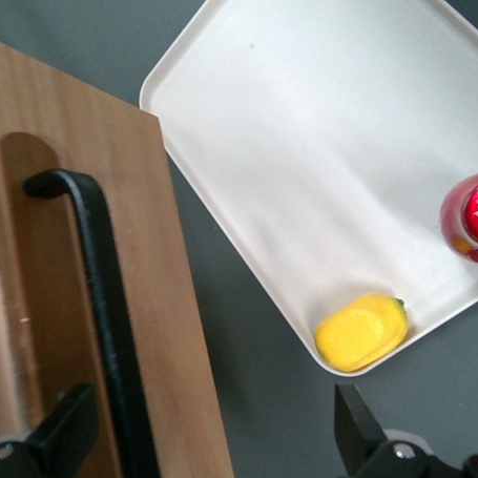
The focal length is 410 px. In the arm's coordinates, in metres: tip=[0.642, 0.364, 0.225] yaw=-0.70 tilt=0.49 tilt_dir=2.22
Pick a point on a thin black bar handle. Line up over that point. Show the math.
Thin black bar handle: at (56, 183)
Where the gripper would land: (343, 307)
Error right in the picture ≈ -0.045 m
Error up in the picture ≈ 0.080 m
Picture right, in the arm's axes = (cos(yaw), sin(yaw)) = (cos(-0.70), sin(-0.70)) = (0.765, -0.644)
Picture up, in the arm's axes = (-sin(yaw), cos(yaw)) = (0.644, 0.765)
Move = error right * picture right + error up * picture up = -0.045 * (0.765, -0.644) + 0.080 * (0.644, 0.765) = (0.017, 0.090) m
Target = tip + move = (0.642, 0.364) + (0.017, 0.090) = (0.659, 0.454) m
Distance to move = sqrt(0.017^2 + 0.090^2) = 0.092 m
Lined up to begin with (within 0.02 m)? 0.092 >= 0.02, so no
